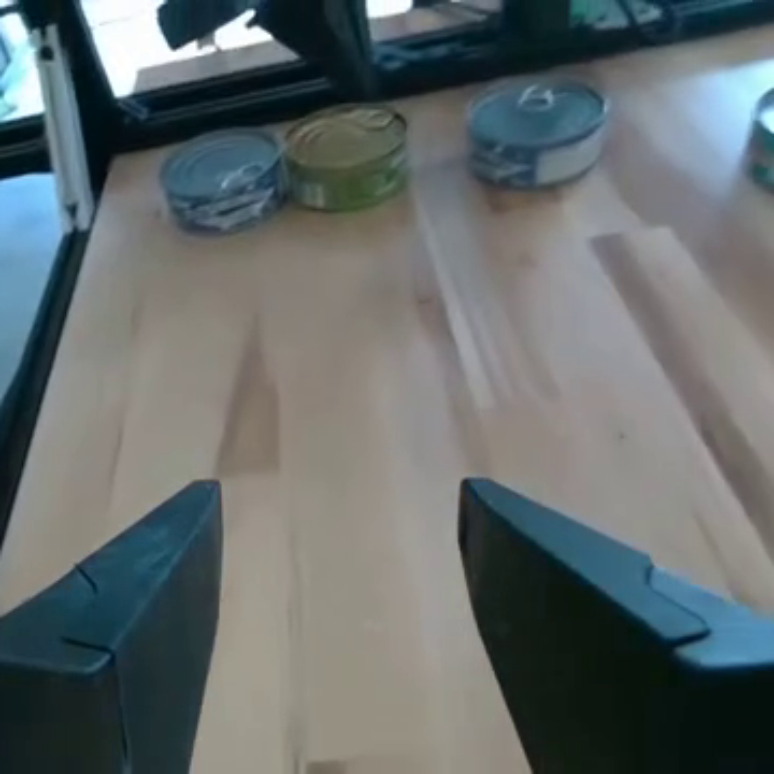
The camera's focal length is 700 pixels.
Find the true width of the tin at 536,119. (in cm) Roughly is fine. Digits only.
8

please estimate depth for the tin at 536,119
(in cm) Roughly is fine. Digits only.
44

